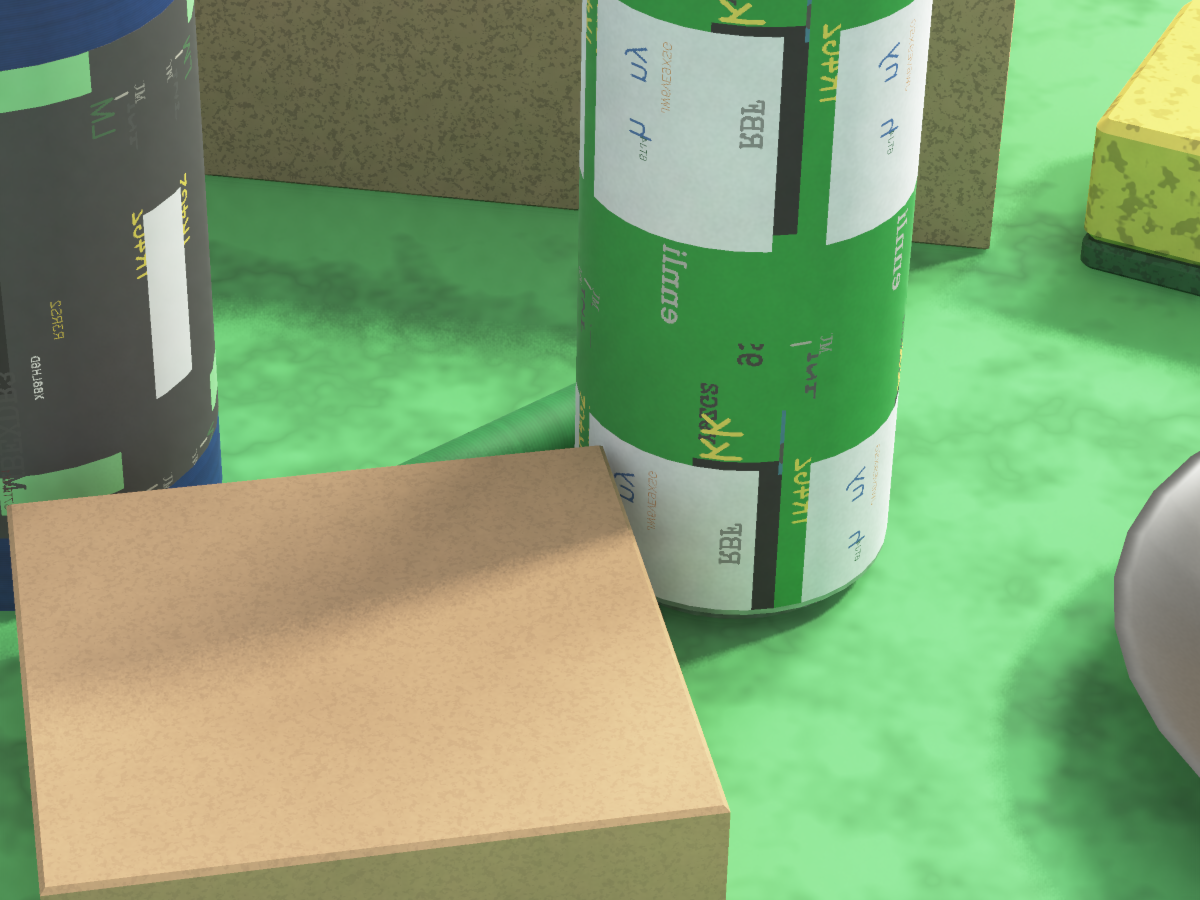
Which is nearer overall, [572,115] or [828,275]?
[828,275]

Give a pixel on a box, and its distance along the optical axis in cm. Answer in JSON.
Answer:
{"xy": [360, 692], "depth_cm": 46.7}

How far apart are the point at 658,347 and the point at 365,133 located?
151 mm

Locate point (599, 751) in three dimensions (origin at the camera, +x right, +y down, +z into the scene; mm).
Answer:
(0, 43, 457)

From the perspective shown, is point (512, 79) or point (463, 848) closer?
point (463, 848)

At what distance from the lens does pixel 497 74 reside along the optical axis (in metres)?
0.622

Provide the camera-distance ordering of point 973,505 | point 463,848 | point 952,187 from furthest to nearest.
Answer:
1. point 952,187
2. point 973,505
3. point 463,848

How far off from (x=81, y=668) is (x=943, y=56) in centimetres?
22.1

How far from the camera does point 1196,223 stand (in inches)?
23.87

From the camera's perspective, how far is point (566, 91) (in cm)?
62.1

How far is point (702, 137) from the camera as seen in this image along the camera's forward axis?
476 millimetres

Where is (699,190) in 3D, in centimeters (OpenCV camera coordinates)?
(1.5, -3.9, 48.1)

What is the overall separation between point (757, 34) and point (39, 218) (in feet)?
0.372

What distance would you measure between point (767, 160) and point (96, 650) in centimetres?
12.2

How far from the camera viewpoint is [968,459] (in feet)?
1.870

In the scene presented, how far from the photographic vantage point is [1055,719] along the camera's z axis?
0.512m

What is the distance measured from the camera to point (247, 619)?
1.575 ft

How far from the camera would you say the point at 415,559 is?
0.493 meters
